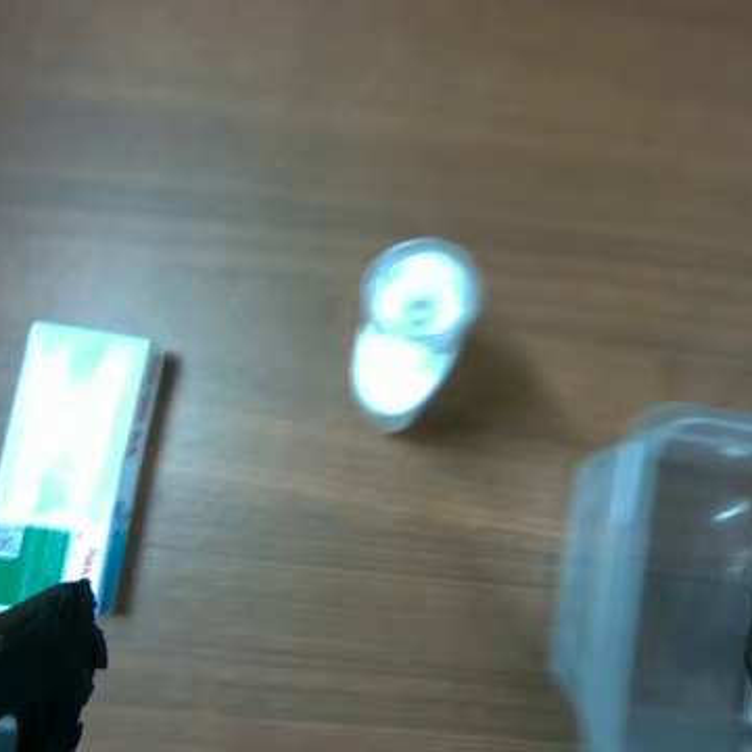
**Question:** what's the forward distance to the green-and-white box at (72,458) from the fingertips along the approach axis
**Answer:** Approximately 17.4 centimeters

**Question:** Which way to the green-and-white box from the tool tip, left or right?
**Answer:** Left

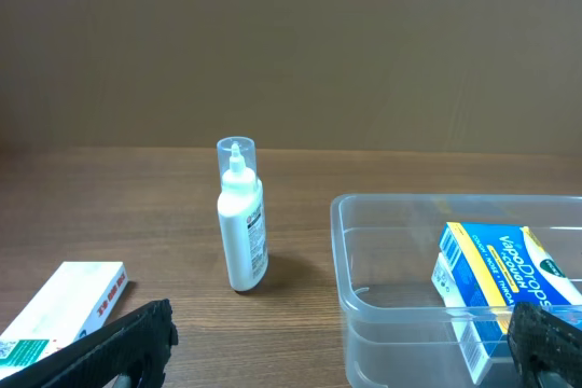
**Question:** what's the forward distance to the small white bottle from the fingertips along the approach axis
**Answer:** Approximately 18.4 centimeters

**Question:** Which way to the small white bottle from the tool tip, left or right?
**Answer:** Left

